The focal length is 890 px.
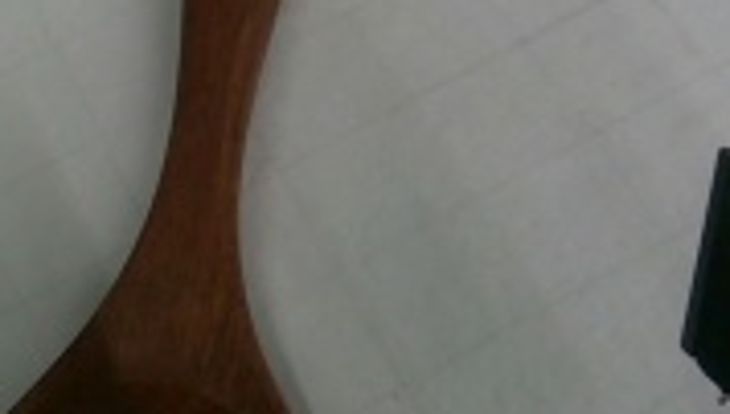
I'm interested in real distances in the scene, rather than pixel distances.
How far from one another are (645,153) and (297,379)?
6.7cm

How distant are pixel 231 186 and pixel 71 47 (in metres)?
0.044

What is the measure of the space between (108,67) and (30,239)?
33 millimetres

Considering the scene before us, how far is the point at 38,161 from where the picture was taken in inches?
5.67

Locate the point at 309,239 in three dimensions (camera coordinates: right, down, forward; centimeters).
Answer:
(-0.9, 0.5, 14.6)

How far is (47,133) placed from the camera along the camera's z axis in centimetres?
14.6

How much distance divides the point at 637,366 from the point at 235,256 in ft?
0.204

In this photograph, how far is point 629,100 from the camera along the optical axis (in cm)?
15.8

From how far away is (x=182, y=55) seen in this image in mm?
140

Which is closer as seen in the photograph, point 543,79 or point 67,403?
point 67,403

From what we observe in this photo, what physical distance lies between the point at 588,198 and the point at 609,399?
31mm

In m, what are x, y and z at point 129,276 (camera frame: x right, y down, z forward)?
(-0.034, 0.010, 0.126)

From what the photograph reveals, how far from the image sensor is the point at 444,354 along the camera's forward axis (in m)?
0.143

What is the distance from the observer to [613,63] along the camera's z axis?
6.27 inches

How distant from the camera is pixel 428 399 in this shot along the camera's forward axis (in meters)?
0.141

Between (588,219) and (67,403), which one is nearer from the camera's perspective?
(67,403)

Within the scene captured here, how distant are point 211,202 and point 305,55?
0.122 feet

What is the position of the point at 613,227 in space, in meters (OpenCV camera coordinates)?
(0.037, 0.003, 0.151)

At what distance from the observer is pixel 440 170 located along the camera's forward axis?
15.1cm

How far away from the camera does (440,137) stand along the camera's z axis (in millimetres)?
153

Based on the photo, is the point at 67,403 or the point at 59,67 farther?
the point at 59,67
